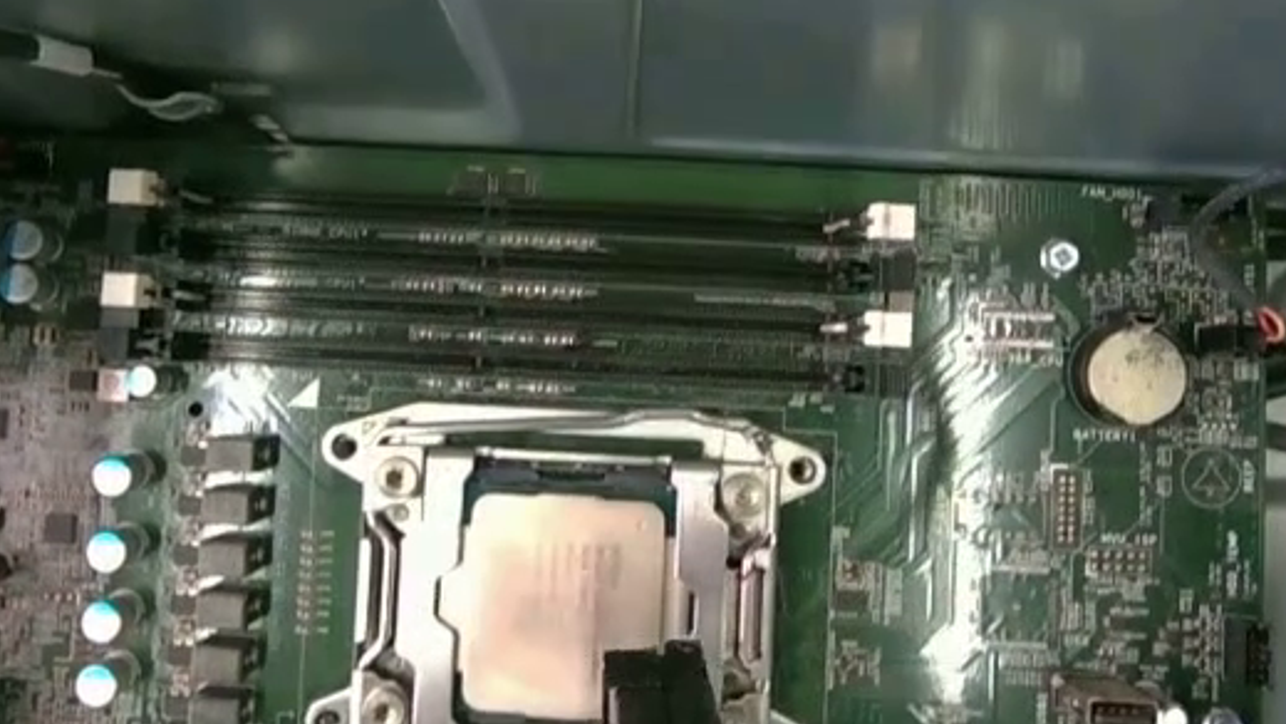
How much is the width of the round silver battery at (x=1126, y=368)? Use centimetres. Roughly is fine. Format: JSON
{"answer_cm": 2}

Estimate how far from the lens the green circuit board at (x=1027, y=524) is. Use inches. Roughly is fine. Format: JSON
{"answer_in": 8}

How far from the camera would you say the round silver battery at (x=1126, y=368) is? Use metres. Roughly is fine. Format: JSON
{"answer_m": 0.20}

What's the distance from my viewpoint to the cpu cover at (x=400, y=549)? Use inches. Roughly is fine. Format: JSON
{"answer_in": 8}

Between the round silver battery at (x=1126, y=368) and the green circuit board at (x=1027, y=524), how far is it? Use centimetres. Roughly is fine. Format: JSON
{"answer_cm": 4}

